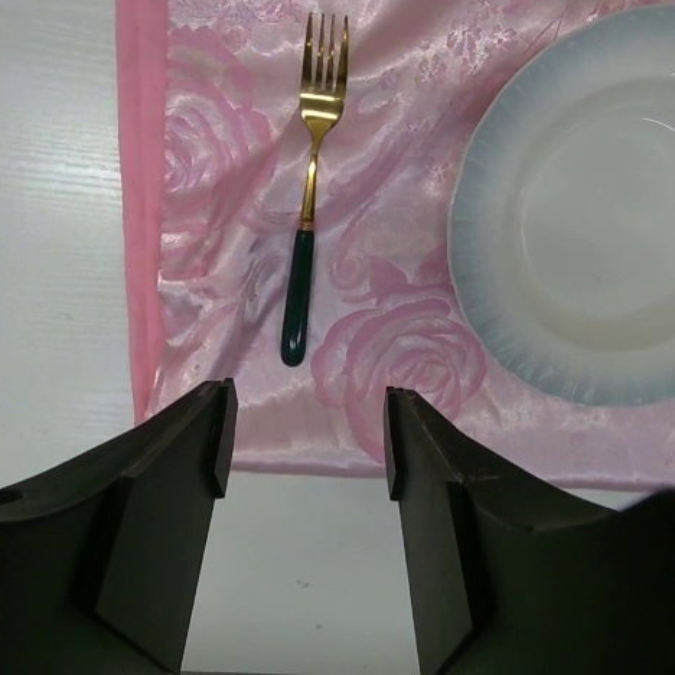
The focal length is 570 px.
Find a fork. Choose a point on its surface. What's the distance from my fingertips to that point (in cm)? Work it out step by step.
Where the fingertips would meet: pixel (305, 397), depth ≈ 14.9 cm
Fork: pixel (307, 199), depth ≈ 31.3 cm
Forward = object depth - fingertip depth = 31.3 - 14.9 = 16.4 cm
Right of the fingertips ≈ -0.6 cm
Down from the fingertips ≈ -9.1 cm
Distance = sqrt(forward^2 + right^2 + down^2) = sqrt(16.4^2 + (-0.6)^2 + (-9.1)^2) = 18.8 cm
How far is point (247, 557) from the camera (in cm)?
39.1
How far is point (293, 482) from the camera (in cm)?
37.5
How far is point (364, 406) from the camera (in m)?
0.355
